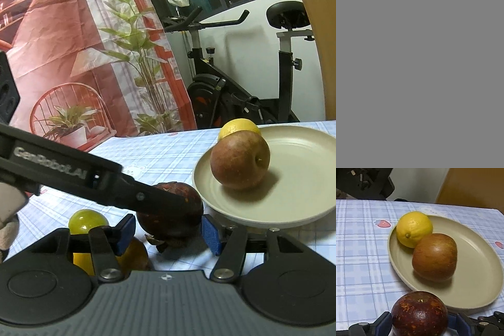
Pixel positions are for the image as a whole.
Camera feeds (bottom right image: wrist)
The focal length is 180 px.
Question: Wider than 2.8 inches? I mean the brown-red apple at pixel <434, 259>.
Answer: Nope

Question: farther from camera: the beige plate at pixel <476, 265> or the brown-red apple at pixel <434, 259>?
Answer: beige plate

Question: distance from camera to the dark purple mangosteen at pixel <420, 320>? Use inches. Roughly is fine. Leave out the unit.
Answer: 6

